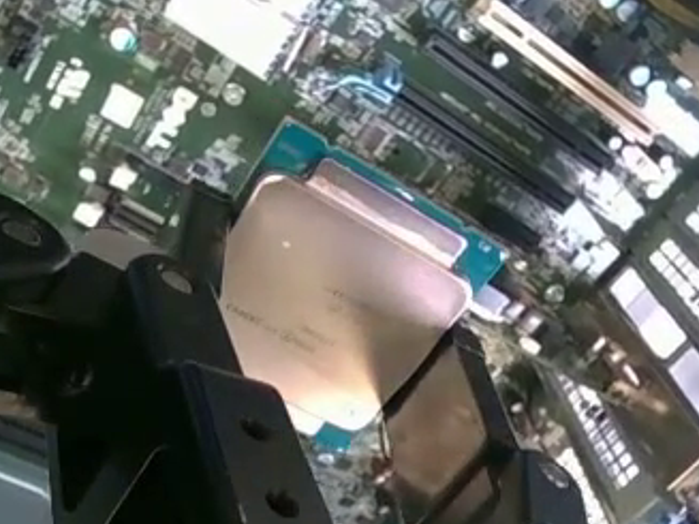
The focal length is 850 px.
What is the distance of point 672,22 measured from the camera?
31.9 centimetres

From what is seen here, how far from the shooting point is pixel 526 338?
30.3cm

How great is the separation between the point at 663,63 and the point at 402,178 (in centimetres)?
10.6

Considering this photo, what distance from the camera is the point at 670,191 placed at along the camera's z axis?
0.359m

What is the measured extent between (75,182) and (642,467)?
0.238 metres

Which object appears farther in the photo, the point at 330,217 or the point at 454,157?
the point at 454,157

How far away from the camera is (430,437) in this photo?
0.141m

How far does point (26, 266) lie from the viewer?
98mm

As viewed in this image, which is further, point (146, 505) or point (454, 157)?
point (454, 157)

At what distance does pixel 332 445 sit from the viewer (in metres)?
0.158

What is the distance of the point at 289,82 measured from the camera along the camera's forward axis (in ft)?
1.046

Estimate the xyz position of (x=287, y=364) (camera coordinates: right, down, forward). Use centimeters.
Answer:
(-1.1, 1.8, 14.8)

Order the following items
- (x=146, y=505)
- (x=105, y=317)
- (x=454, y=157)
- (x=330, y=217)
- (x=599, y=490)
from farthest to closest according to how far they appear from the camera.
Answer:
(x=454, y=157) > (x=599, y=490) > (x=330, y=217) > (x=105, y=317) > (x=146, y=505)

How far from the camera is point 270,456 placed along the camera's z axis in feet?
0.273

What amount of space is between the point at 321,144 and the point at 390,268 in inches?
0.95

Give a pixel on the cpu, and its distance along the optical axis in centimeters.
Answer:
(334, 319), 14.6 centimeters

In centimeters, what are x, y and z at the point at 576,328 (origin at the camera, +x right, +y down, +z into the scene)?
(9.4, 2.8, 35.9)

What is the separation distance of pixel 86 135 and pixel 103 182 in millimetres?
21
